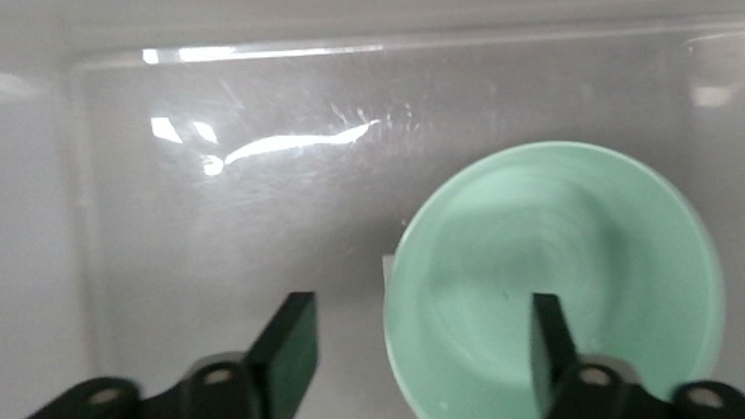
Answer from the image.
what's the forward distance to the mint-green bowl at [576, 222] from the fingertips along the approach axis
Roughly is fine.
8 cm
Does the end effector have to travel left to line up with the mint-green bowl at [576, 222]? (Y/N)
N
Self-check: in my camera frame, up or down to aim at the mint-green bowl at [576, 222]?
Up
